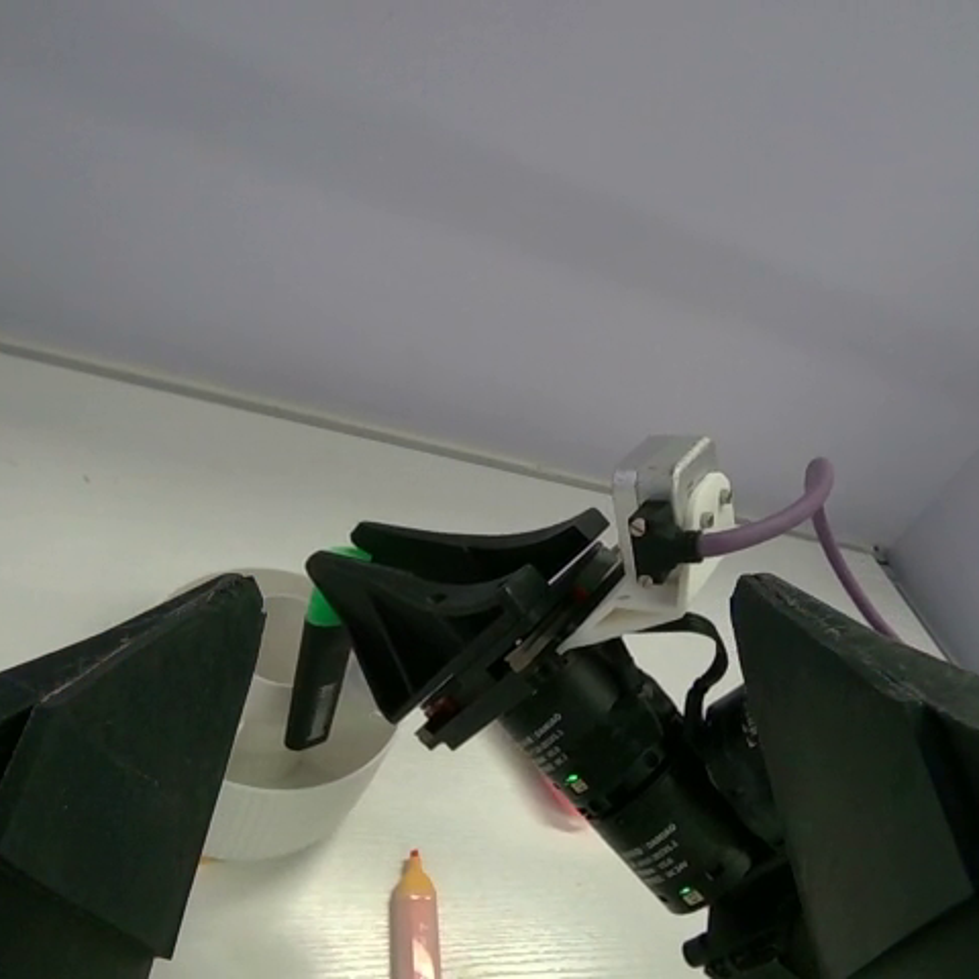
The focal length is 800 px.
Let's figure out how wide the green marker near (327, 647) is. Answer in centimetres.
~2.2cm
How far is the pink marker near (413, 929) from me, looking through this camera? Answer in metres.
~0.431m
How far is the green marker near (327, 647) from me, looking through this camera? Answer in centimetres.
~35.6cm
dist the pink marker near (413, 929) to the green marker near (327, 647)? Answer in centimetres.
~18.6cm
